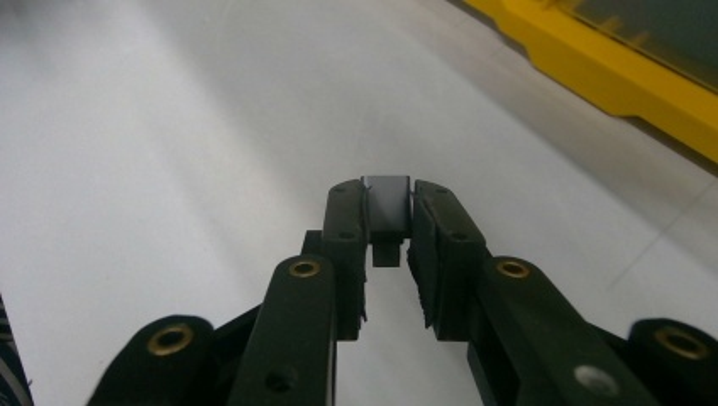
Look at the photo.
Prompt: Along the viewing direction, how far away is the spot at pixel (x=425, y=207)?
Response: About 0.090 meters

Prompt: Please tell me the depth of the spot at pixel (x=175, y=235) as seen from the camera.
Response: About 0.179 meters

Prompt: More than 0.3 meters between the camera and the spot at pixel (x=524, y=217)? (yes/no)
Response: No

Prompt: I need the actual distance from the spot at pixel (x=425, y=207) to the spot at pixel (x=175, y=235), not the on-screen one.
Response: About 0.139 meters

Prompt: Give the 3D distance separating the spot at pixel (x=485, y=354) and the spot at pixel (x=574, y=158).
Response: About 0.143 meters

